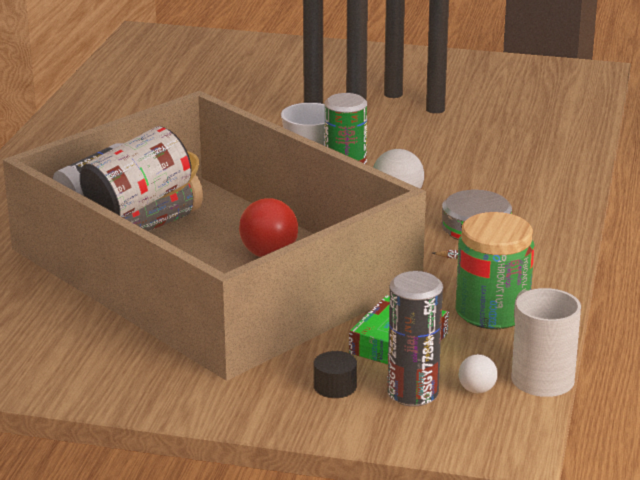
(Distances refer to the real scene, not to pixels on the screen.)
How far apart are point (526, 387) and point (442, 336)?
131 mm

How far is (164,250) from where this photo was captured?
170.4 centimetres

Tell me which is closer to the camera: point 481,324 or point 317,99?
point 481,324

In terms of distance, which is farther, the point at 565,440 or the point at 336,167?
the point at 336,167

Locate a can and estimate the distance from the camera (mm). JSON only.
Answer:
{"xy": [414, 338], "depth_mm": 1613}

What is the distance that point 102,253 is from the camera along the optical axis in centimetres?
180.0

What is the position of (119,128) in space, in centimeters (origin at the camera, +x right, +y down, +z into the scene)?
(-24.7, -13.7, 199.1)

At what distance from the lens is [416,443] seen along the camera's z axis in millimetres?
1599

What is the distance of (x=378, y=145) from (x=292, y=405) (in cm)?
64.2

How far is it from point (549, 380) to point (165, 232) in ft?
1.83

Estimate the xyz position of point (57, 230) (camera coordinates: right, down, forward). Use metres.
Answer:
(-0.302, -0.011, 1.858)

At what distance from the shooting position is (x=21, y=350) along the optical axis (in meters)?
1.75

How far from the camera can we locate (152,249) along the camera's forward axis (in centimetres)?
172.1

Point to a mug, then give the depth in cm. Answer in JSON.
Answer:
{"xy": [545, 341], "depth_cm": 164.1}

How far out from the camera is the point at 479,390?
1.66 metres

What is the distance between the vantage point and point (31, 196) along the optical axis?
187.7cm

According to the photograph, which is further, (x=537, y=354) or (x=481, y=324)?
(x=481, y=324)

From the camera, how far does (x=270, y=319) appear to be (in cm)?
171.4

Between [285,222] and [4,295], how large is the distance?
335 millimetres
